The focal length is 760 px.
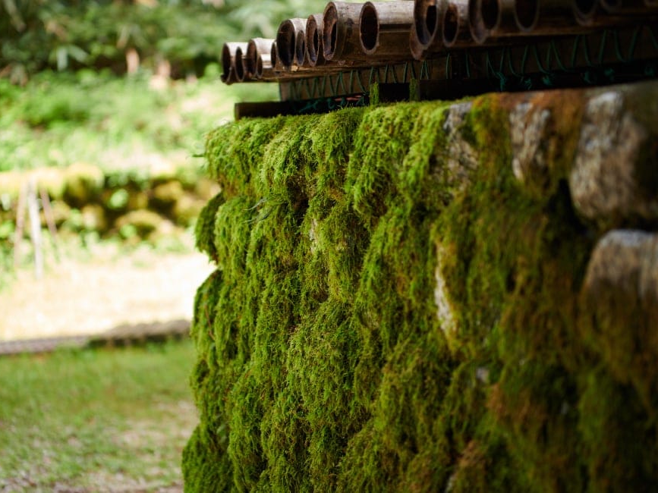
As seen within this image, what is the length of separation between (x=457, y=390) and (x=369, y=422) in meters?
0.59

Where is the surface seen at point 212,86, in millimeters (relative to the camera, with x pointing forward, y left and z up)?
(15124, 2339, 3212)

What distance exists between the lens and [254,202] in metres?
3.84

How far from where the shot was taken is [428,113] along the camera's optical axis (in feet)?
8.09

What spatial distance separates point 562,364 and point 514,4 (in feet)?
3.30

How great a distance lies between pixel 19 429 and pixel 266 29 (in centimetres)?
1033

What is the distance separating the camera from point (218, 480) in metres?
3.99

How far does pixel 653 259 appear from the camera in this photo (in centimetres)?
165

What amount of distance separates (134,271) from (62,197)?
71.0 inches

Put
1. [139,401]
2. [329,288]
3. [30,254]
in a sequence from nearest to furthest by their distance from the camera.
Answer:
[329,288] → [139,401] → [30,254]

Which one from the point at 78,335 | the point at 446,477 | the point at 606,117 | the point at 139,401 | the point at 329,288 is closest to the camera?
the point at 606,117

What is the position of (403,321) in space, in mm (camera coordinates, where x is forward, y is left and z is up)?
(2654, -260, -264)

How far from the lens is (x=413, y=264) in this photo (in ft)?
8.34

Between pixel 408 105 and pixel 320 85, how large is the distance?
1.34 meters

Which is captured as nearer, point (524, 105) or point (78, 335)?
point (524, 105)

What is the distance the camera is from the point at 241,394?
148 inches

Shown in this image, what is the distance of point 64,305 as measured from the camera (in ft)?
36.2

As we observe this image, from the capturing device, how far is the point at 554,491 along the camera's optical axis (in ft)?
6.43

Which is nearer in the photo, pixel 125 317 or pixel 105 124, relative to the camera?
pixel 125 317

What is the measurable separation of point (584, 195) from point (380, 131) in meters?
0.98

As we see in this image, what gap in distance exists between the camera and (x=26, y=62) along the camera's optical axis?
1506 centimetres

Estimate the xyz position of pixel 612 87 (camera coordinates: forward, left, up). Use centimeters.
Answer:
(186, -69, 39)

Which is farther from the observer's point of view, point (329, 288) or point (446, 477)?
point (329, 288)
